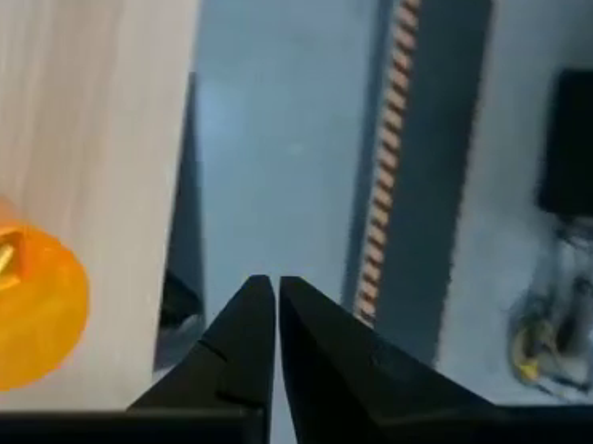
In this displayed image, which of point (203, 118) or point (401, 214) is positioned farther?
point (401, 214)

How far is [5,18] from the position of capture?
16.2 cm

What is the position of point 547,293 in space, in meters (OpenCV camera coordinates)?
(1.131, 0.323, 2.516)

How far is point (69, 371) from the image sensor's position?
201 mm

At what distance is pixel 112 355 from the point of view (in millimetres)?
211

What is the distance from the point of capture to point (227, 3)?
4.137ft

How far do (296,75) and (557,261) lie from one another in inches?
67.06

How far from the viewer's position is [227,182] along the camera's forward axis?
4.409ft

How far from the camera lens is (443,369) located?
82.90 inches

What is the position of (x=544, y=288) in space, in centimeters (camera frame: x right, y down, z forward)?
(110.4, 29.8, 248.8)

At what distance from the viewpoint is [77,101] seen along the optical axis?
18.3cm

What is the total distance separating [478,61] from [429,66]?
0.881 ft

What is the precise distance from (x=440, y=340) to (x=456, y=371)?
20.0cm

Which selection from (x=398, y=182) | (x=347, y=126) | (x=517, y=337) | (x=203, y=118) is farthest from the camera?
(x=517, y=337)

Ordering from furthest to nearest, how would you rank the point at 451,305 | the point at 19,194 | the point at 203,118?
the point at 451,305 > the point at 203,118 > the point at 19,194

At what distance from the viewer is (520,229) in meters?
2.279

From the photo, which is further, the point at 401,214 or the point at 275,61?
the point at 401,214

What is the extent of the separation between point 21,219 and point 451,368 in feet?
7.083

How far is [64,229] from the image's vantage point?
0.189 metres

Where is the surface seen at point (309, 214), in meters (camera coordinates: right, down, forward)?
(0.033, -0.021, 1.538)

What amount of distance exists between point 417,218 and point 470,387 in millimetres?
865

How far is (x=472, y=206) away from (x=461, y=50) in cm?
56.8

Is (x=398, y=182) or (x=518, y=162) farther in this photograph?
(x=518, y=162)
